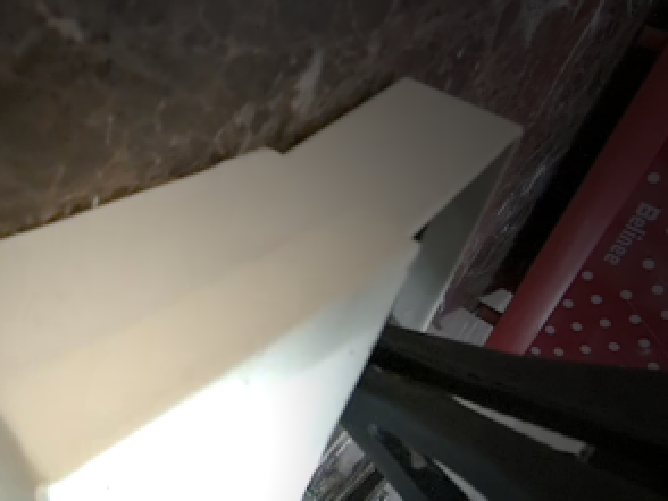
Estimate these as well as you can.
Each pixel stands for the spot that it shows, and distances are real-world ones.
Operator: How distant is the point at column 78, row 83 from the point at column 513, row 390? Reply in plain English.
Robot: Just about 0.104 m.
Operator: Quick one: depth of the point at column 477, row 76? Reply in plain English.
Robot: Close to 0.231 m.
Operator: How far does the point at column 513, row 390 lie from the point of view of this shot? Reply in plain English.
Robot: The depth is 0.142 m.
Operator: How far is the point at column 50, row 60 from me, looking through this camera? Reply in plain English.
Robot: Its depth is about 0.073 m.
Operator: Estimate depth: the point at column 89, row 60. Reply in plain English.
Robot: About 0.079 m from the camera.
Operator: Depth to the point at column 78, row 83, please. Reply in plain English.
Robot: 0.079 m from the camera.
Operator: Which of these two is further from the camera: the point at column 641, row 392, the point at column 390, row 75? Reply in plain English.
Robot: The more distant is the point at column 390, row 75.
